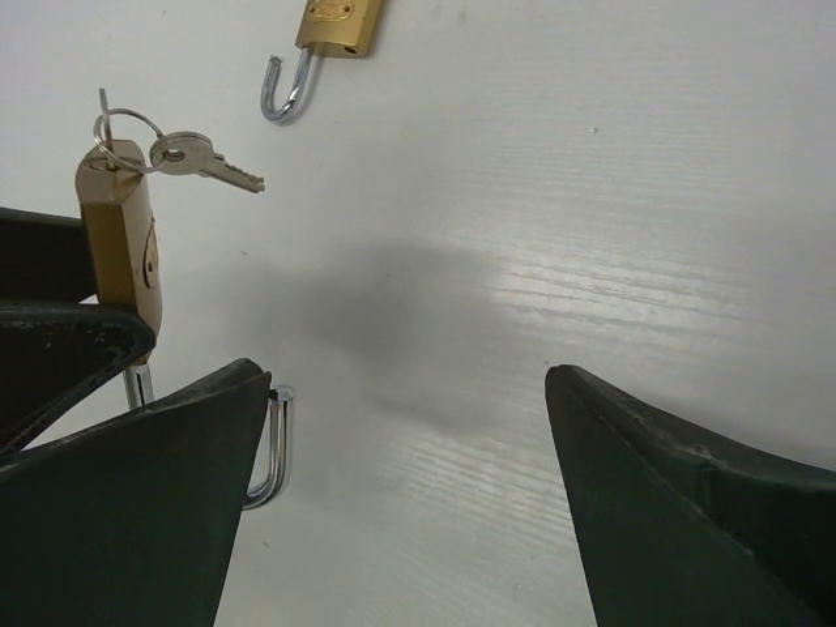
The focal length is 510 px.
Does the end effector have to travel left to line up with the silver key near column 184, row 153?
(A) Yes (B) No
A
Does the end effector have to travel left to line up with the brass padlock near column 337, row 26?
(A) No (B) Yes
B
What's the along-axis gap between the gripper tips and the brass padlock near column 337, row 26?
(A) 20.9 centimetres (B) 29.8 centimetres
A
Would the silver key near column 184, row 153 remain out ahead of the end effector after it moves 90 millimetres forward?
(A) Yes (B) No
B
